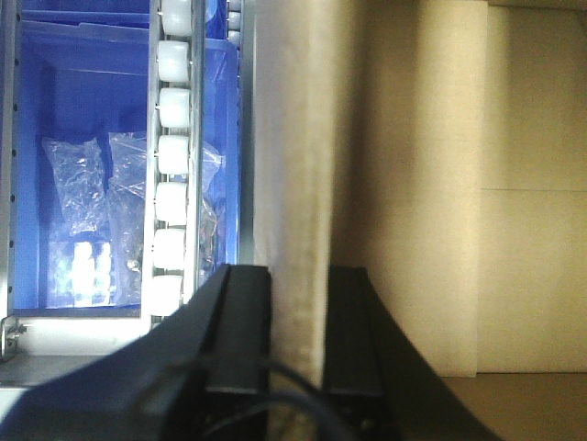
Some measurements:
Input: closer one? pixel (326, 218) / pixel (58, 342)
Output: Pixel (326, 218).
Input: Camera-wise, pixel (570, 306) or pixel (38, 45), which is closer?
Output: Pixel (570, 306).
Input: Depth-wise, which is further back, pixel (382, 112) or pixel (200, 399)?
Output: Pixel (382, 112).
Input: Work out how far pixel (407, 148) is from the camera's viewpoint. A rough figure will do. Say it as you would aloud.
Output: Thirty-three centimetres.
